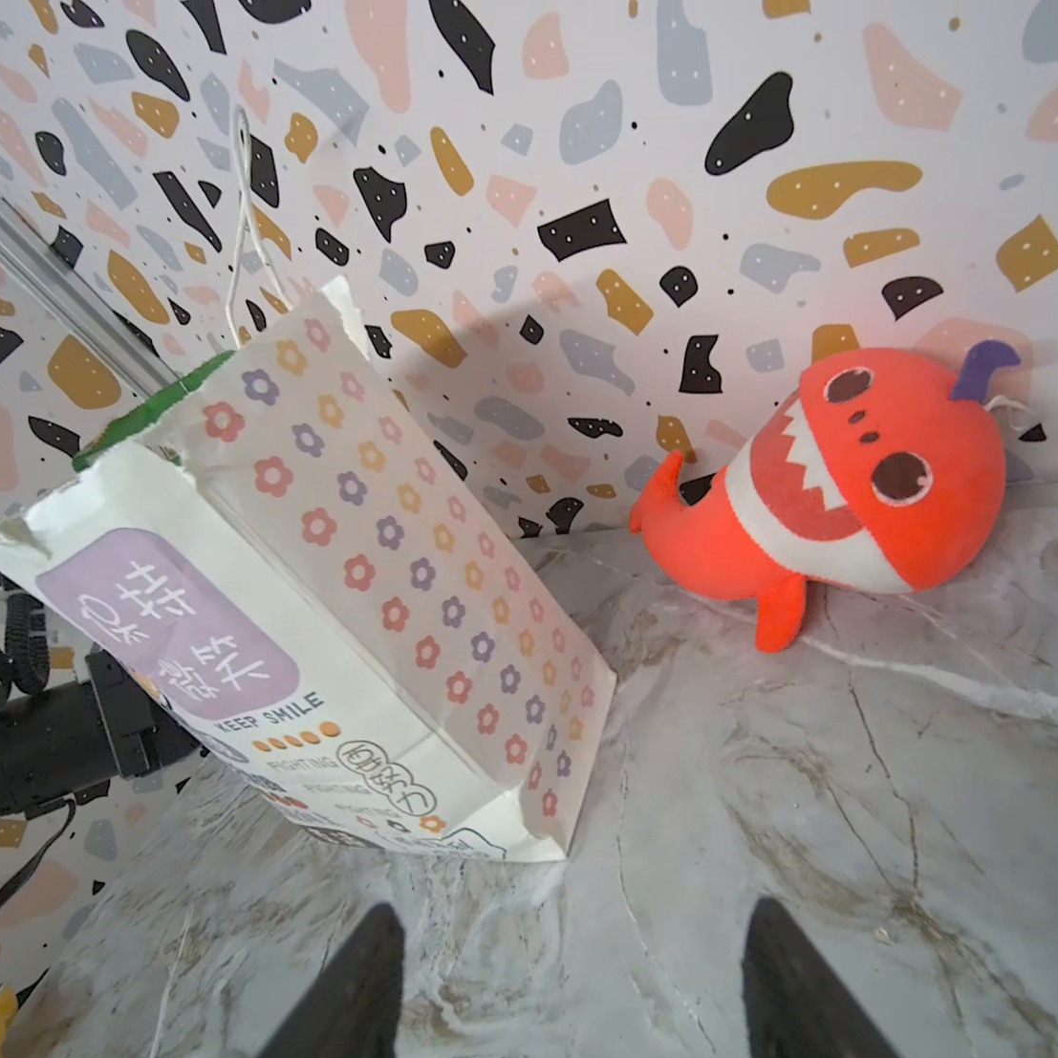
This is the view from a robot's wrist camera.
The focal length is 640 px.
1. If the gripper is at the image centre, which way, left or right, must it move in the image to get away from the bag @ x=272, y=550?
Right.
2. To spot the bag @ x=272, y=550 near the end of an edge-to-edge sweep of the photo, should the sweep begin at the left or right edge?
Right.
